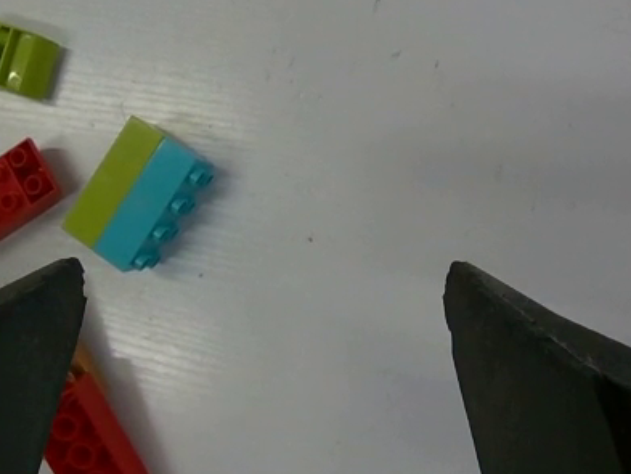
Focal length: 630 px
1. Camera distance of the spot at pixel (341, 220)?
31.3 centimetres
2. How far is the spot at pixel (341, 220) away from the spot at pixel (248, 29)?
10.8 centimetres
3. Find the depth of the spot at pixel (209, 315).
31.9 centimetres
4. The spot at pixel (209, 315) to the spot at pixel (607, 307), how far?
19.0 centimetres
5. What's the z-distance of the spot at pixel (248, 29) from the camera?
31.5 centimetres
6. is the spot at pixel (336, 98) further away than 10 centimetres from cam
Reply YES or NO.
YES
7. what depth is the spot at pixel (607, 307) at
30.2 centimetres
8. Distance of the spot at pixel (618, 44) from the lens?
29.9 centimetres
